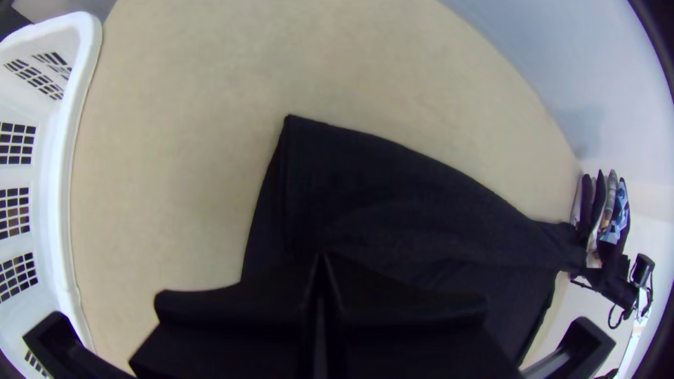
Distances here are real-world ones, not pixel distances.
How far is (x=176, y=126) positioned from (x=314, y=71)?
0.333 ft

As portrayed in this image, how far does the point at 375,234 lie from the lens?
0.580 feet

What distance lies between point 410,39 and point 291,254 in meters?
0.205

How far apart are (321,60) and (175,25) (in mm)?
115

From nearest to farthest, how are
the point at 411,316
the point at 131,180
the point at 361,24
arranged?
the point at 411,316, the point at 131,180, the point at 361,24

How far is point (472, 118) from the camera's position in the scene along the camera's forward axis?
0.202 metres

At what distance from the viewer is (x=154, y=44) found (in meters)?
0.119

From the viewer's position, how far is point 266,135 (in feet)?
0.496

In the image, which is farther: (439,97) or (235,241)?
(439,97)

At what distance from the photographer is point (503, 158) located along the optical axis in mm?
224

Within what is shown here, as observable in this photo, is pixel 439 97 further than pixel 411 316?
Yes

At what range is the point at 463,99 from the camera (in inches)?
7.73

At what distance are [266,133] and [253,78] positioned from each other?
3.9 centimetres

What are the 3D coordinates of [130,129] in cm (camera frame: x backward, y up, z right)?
(-12.3, 4.4, -12.9)

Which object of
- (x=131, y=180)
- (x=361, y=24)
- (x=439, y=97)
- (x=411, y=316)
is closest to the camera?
(x=411, y=316)

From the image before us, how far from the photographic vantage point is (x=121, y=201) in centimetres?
12.6

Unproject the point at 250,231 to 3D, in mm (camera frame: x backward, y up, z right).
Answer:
(-154, -25, -46)

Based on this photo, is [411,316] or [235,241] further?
[235,241]

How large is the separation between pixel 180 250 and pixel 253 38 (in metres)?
0.155

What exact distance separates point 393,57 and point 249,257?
0.622 feet

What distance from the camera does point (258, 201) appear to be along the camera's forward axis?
154mm

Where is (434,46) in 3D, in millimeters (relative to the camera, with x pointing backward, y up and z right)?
(-182, 141, 110)

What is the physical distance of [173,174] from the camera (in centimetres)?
13.7
